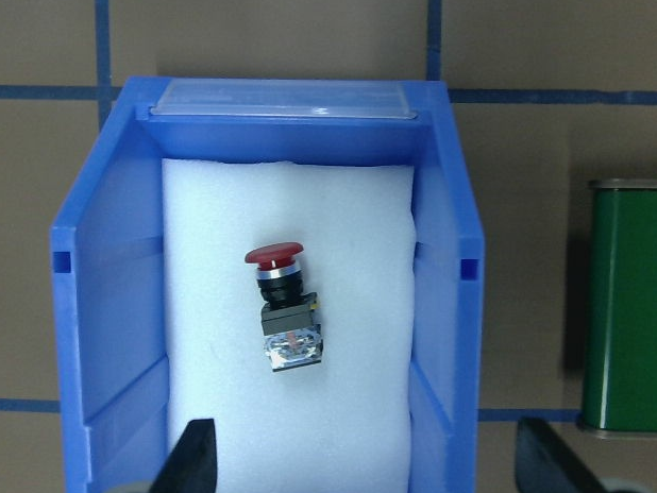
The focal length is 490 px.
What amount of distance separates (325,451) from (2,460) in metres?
0.256

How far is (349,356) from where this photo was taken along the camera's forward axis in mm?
340

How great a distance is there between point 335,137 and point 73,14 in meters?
0.216

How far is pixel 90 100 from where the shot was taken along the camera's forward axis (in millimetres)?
359

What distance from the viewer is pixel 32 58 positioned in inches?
14.04

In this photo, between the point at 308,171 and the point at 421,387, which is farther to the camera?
the point at 308,171

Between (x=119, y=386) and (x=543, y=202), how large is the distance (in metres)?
0.309

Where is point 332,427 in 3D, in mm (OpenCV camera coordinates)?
(3, 127, 344)

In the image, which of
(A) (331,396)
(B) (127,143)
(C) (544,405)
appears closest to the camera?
(B) (127,143)

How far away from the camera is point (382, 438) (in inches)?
13.50

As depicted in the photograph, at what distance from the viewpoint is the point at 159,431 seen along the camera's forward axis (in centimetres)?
33.3

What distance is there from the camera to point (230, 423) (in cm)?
34.5

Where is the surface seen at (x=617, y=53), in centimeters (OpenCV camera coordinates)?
(20.7, -13.8, 35.2)

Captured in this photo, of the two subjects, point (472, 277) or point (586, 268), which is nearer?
point (472, 277)

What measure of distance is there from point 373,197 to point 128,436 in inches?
8.24

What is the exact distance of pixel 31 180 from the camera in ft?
1.194

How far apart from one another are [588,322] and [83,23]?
401 mm

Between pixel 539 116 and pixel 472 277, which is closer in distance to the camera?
pixel 472 277

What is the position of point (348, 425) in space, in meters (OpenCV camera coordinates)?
(0.014, 0.125, 0.343)

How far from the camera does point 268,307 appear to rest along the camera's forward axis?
318 mm

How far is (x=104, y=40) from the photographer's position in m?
0.355

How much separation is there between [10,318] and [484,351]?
0.359m

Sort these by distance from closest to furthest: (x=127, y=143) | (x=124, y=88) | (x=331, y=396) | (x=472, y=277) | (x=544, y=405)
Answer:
(x=472, y=277) < (x=127, y=143) < (x=124, y=88) < (x=331, y=396) < (x=544, y=405)
